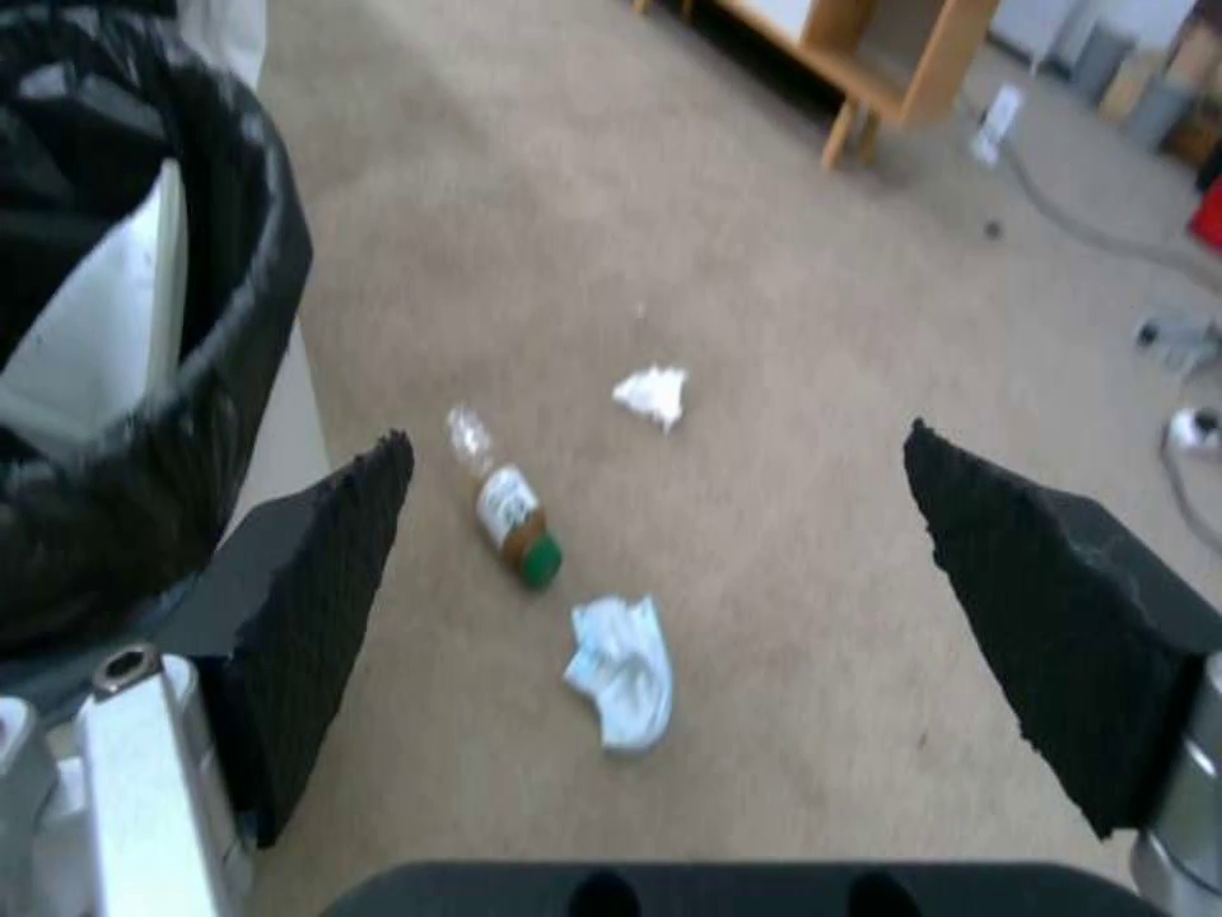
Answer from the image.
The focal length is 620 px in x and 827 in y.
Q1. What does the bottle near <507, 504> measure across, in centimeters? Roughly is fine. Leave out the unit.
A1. 5

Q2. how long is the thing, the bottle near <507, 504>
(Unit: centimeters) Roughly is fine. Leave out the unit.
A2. 20

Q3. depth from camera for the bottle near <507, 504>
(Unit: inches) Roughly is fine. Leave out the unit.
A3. 23

